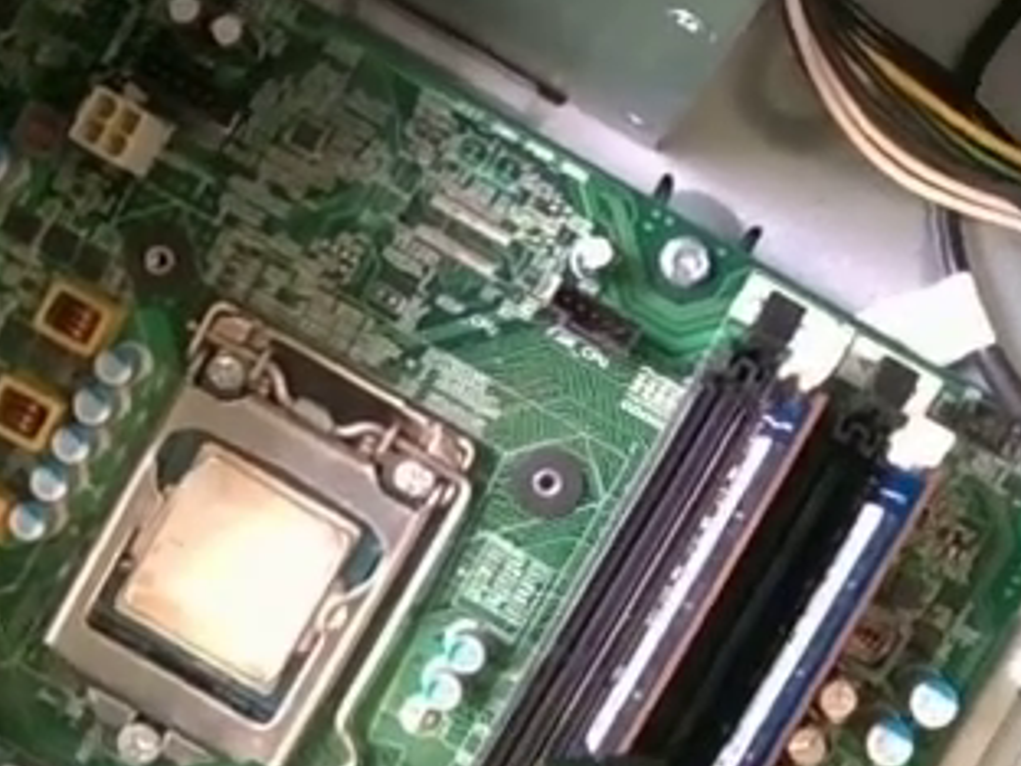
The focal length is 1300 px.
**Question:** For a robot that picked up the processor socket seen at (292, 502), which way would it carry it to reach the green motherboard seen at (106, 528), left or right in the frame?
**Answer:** left

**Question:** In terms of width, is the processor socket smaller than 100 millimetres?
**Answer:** yes

